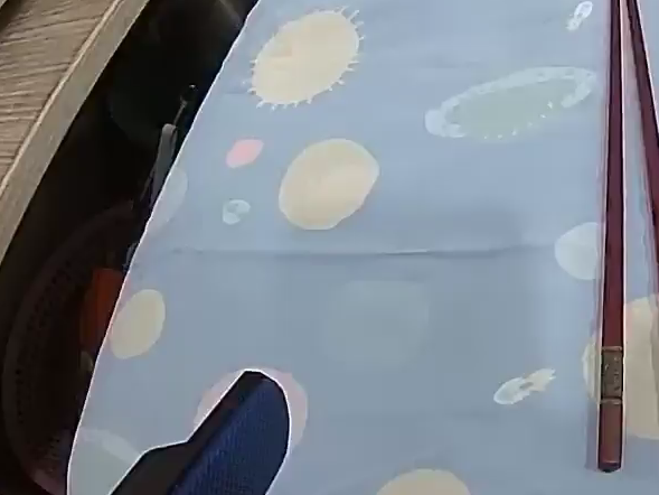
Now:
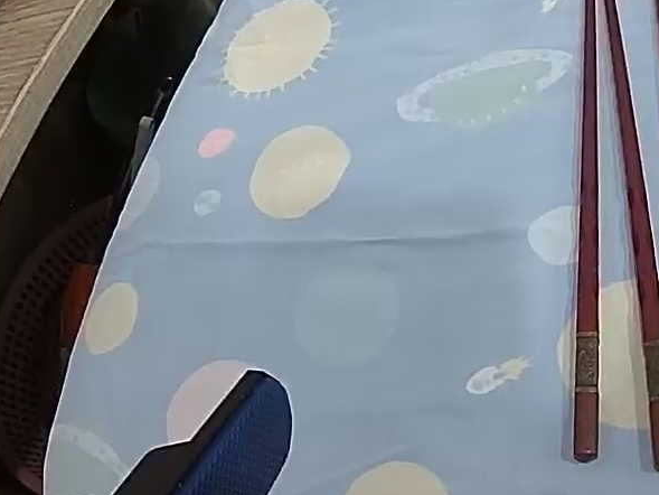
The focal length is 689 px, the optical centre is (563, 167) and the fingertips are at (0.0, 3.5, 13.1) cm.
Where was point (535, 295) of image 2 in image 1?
[557, 307]
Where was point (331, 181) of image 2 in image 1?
[360, 194]
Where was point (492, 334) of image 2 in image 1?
[514, 345]
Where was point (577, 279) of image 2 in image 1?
[603, 294]
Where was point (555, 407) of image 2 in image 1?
[579, 417]
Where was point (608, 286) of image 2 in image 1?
[632, 301]
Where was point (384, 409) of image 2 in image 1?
[408, 416]
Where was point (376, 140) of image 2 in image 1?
[404, 153]
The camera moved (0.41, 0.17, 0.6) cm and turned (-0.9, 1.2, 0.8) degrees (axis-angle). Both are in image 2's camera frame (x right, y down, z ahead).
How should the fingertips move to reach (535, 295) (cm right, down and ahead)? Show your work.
Match in image 1: (557, 307)
Lens distortion: small
With the camera's turn undone = (557, 307) rotated by (0.9, -1.2, -0.8) degrees = (544, 296)
Shift in x = 544 - 535 = 9 px, too small to triangulate
Depth ≈ 22.6 cm
Right of the camera = (x - centre x) × depth / focal length = (535 - 563) × 22.6 / 689 = -0.9 cm
Down from the camera = (y - centre y) × depth / focal length = (295 - 167) × 22.6 / 689 = 4.2 cm
From the fingertips = (right, down, depth) - fingertips = (-0.9, 4.2, 22.6) - (0.0, 3.5, 13.1) = (-0.9, 0.7, 9.5) cm
Between the fingers? no
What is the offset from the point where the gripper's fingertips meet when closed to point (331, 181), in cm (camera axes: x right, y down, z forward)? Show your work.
Match in image 1: (360, 194)
Lens distortion: too large to triangulate
Depth ≈ 26.9 cm
Right of the camera ≈ -9.4 cm
Down from the camera ≈ 0.6 cm
From the fingertips = (right, down, depth) - fingertips = (-9.4, 0.6, 26.9) - (0.0, 3.5, 13.1) = (-9.4, -2.9, 13.8) cm
Between the fingers? no
